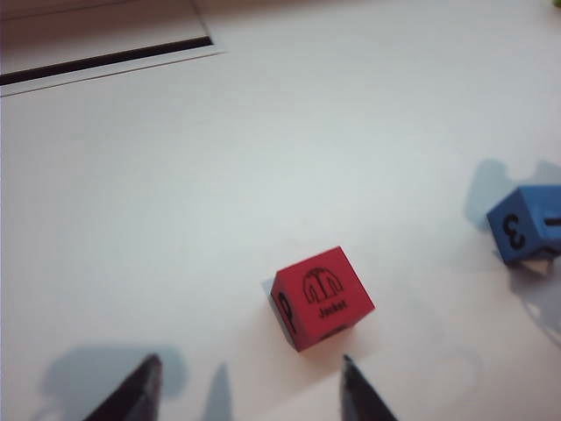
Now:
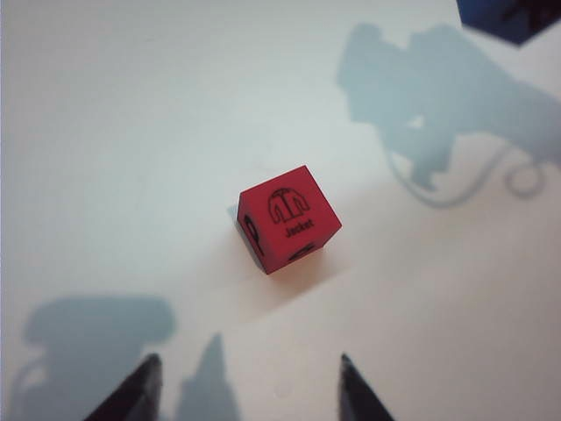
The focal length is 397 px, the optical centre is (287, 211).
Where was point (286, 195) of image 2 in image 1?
[320, 275]
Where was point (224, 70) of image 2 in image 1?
[266, 152]
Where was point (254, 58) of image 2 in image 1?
[293, 141]
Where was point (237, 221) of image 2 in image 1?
[270, 297]
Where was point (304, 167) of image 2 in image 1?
[339, 248]
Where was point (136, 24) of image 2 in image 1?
[189, 110]
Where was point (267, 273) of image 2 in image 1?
[298, 350]
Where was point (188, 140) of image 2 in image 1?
[229, 215]
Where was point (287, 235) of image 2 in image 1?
[321, 315]
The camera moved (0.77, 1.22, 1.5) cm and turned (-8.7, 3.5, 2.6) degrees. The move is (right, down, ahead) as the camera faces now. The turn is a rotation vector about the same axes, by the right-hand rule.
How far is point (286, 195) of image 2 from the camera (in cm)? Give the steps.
Match in image 1: (320, 275)
Lens distortion: small
Without the rotation = (320, 275) rotated by (8.7, -3.5, -2.6) degrees = (297, 213)
Parallax in y = 213 - 195 = 18 px
Pixels from centre = 213 - 211 = 2 px
Depth = (focal length × move down - pixels from centre × move ahead) / parallax = (397 × 1.22 - 2 × 1.5) / 18 = (484.34 - 3) / 18 = 481.34 / 18 = 26.7 cm
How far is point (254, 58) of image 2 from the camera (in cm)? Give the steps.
Match in image 1: (293, 141)
Lens distortion: small
Without the rotation = (293, 141) rotated by (8.7, -3.5, -2.6) degrees = (264, 77)
Parallax in y = 77 - 58 = 19 px
Pixels from centre = 77 - 211 = -134 px
Depth = (focal length × move down - pixels from centre × move ahead) / parallax = (397 × 1.22 - (-134) × 1.5) / 19 = (484.34 - (-201)) / 19 = 685.34 / 19 = 36.1 cm
